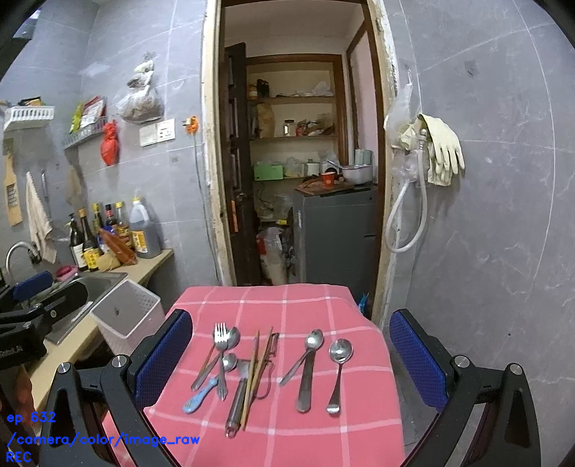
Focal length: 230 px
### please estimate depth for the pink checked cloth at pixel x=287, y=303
Roughly 52.4 cm

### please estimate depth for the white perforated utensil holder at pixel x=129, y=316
Roughly 34.2 cm

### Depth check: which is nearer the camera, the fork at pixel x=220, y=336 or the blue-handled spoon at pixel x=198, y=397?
The blue-handled spoon

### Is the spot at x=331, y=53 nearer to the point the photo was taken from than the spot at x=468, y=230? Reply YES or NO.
NO

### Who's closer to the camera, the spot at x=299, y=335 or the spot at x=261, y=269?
The spot at x=299, y=335

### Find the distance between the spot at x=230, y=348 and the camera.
Roughly 41.5 cm

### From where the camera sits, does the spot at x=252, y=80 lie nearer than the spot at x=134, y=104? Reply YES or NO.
NO

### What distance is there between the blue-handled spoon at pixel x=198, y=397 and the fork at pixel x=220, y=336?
Roughly 15.7 cm

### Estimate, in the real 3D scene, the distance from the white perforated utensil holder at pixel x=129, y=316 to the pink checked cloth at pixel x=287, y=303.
Roughly 35.0 cm

